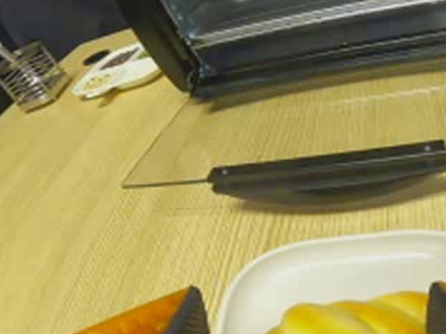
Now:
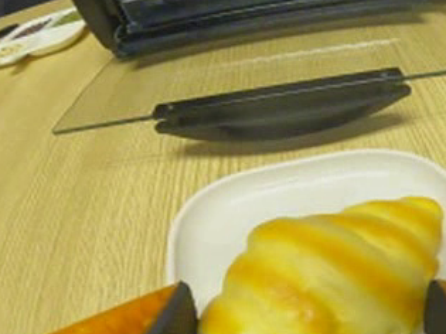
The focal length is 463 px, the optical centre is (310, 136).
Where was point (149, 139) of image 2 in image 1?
[210, 194]
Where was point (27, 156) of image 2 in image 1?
[105, 196]
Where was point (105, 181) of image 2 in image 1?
[170, 230]
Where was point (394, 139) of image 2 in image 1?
[440, 207]
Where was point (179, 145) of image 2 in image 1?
[237, 201]
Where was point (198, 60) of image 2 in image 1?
[270, 103]
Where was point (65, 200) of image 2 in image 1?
[134, 244]
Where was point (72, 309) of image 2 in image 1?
out of view
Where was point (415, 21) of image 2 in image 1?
out of view
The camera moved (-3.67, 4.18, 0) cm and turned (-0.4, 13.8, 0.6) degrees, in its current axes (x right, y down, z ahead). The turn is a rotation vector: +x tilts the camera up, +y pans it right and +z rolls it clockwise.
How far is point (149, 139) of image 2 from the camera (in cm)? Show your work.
Match in image 1: (210, 194)
Lens distortion: too large to triangulate
Depth ≈ 31.0 cm
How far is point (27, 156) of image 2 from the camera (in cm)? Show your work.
Match in image 1: (105, 196)
Lens distortion: too large to triangulate
Depth ≈ 32.6 cm
